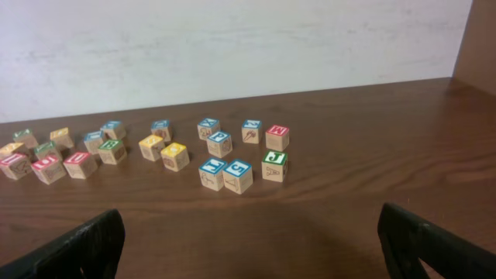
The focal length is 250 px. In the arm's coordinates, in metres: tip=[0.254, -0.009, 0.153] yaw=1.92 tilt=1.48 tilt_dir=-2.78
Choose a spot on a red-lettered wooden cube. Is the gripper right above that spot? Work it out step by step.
Red-lettered wooden cube: pixel (80, 163)
Spot straight below the gripper: below the image
Offset right in the image ≈ -0.267 m
Offset up in the image ≈ 0.244 m
Image right, in the arm's axes = (cos(yaw), sin(yaw)) = (cos(1.92), sin(1.92)) = (-0.342, 0.940)
Image up, in the arm's axes = (-sin(yaw), cos(yaw)) = (-0.940, -0.342)
Move = offset right × image right + offset up × image up = -0.267 × (-0.342, 0.940) + 0.244 × (-0.940, -0.342) = (-0.138, -0.334) m
New position = tip + move = (0.254, -0.009) + (-0.138, -0.334) = (0.116, -0.343) m
Length of the move = √((-0.138)² + (-0.334)²) = 0.361 m
Lined up (within 0.02 m)? 0.361 ≥ 0.02, so no
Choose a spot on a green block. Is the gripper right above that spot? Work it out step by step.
Green block: pixel (276, 158)
Spot straight below the gripper: below the image
Offset right in the image ≈ 0.030 m
Offset up in the image ≈ 0.225 m
Image right, in the arm's axes = (cos(yaw), sin(yaw)) = (cos(1.92), sin(1.92)) = (-0.342, 0.940)
Image up, in the arm's axes = (-sin(yaw), cos(yaw)) = (-0.940, -0.342)
Move = offset right × image right + offset up × image up = 0.030 × (-0.342, 0.940) + 0.225 × (-0.940, -0.342) = (-0.222, -0.049) m
New position = tip + move = (0.254, -0.009) + (-0.222, -0.049) = (0.032, -0.058) m
Length of the move = √((-0.222)² + (-0.049)²) = 0.227 m
Lined up (within 0.02 m)? 0.227 ≥ 0.02, so no
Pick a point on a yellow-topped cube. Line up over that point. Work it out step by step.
Yellow-topped cube: pixel (174, 155)
Spot straight below the gripper: below the image
Offset right in the image ≈ -0.119 m
Offset up in the image ≈ 0.249 m
Image right, in the arm's axes = (cos(yaw), sin(yaw)) = (cos(1.92), sin(1.92)) = (-0.342, 0.940)
Image up, in the arm's axes = (-sin(yaw), cos(yaw)) = (-0.940, -0.342)
Move = offset right × image right + offset up × image up = -0.119 × (-0.342, 0.940) + 0.249 × (-0.940, -0.342) = (-0.193, -0.197) m
New position = tip + move = (0.254, -0.009) + (-0.193, -0.197) = (0.061, -0.206) m
Length of the move = √((-0.193)² + (-0.197)²) = 0.276 m
Lined up to begin with (within 0.02 m)? 0.276 ≥ 0.02, so no
